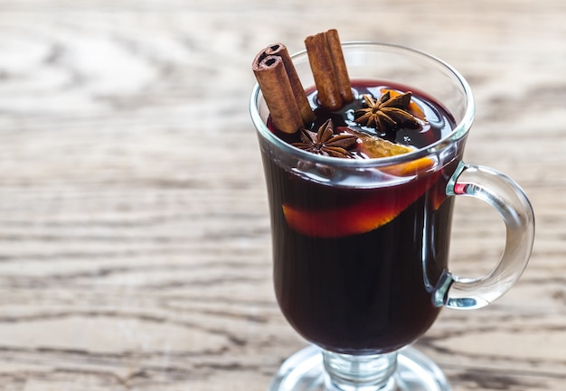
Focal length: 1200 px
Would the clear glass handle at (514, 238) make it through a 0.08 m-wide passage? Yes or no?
yes

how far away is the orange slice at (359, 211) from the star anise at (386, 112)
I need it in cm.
4.0 cm

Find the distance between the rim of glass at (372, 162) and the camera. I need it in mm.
396 mm

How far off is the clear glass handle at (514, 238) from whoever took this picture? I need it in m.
0.429 m

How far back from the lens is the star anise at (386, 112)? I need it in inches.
16.9 in

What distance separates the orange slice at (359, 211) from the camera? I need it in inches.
16.3 in

